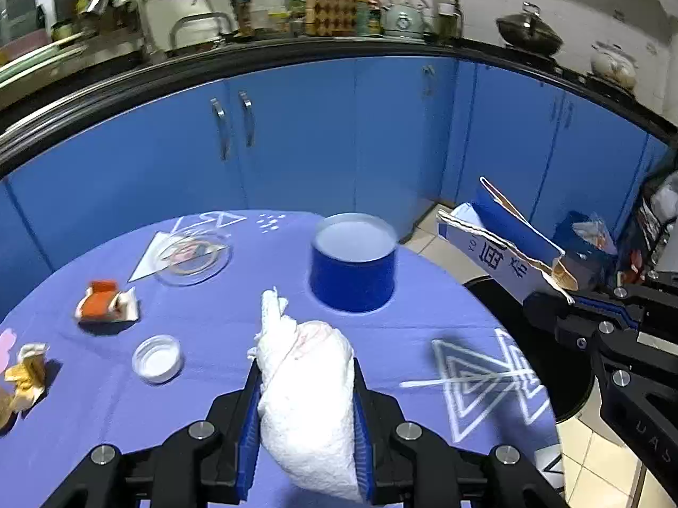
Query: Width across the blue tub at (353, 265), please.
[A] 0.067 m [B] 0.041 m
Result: [A]
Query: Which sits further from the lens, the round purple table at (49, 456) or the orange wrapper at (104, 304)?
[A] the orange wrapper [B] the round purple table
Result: [A]
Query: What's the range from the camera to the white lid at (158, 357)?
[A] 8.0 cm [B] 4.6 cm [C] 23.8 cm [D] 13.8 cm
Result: [C]
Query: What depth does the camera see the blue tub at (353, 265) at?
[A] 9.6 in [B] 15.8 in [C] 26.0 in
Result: [A]
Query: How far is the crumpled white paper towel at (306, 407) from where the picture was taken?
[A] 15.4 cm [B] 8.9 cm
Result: [B]
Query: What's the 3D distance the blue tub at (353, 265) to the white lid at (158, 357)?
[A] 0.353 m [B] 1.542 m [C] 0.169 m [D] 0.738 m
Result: [C]
